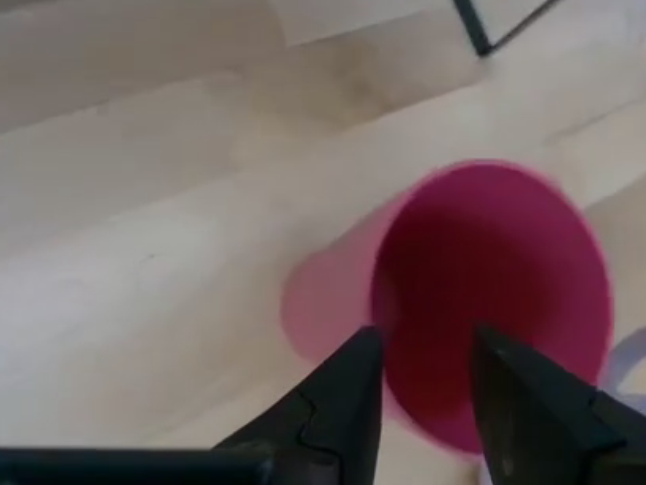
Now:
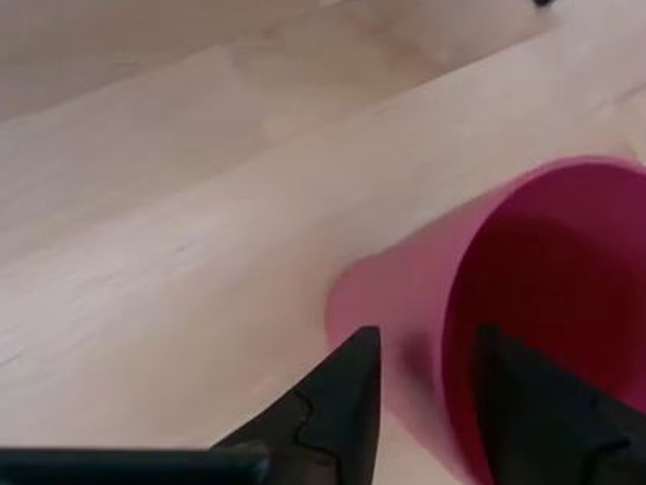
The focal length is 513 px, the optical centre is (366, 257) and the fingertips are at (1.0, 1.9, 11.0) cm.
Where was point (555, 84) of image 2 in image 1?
[492, 125]
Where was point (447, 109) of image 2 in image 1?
[395, 142]
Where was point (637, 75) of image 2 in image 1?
[565, 120]
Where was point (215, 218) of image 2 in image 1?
[182, 230]
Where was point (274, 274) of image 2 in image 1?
[234, 279]
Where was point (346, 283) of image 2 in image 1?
[299, 288]
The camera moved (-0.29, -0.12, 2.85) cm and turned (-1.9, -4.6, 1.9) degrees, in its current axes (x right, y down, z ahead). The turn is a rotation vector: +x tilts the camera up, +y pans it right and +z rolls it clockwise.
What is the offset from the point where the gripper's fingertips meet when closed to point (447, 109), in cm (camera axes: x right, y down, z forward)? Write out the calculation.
Match in image 1: (395, 142)
Lens distortion: small
Corrected for the turn = (395, 142) rotated by (1.9, 4.6, -1.9) degrees = (433, 121)
Shift in x = 433 − 447 = -14 px
Pixels from centre = 433 − 366 = 67 px
Depth = (focal length × move right − pixels from centre × move ahead) ÷ shift = (513 × (-0.29) − 67 × 2.85) ÷ (-14) = (-148.77 − 190.95) ÷ (-14) = -339.72 ÷ (-14) = 24.3 cm
Right of the camera = (x − centre x) × depth ÷ focal length = (447 − 366) × 24.3 ÷ 513 = 3.8 cm
Down from the camera = (y − centre y) × depth ÷ focal length = (109 − 257) × 24.3 ÷ 513 = -7.0 cm
Offset = (right, down, depth) − fingertips = (3.8, -7.0, 24.3) − (1.0, 1.9, 11.0) = (2.8, -8.9, 13.3) cm
Would the fingertips close on that exact spot? no
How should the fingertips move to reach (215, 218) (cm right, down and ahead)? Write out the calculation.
Match in image 1: (182, 230)
Lens distortion: small, but the point shifts too little to triangulate reliably
Depth by eye ≈ 20.9 cm
Right of the camera = (x − centre x) × depth ÷ focal length = (215 − 366) × 20.9 ÷ 513 = -6.2 cm
Down from the camera = (y − centre y) × depth ÷ focal length = (218 − 257) × 20.9 ÷ 513 = -1.6 cm
Offset = (right, down, depth) − fingertips = (-6.2, -1.6, 20.9) − (1.0, 1.9, 11.0) = (-7.2, -3.5, 9.9) cm
Would the fingertips close on that exact spot? no
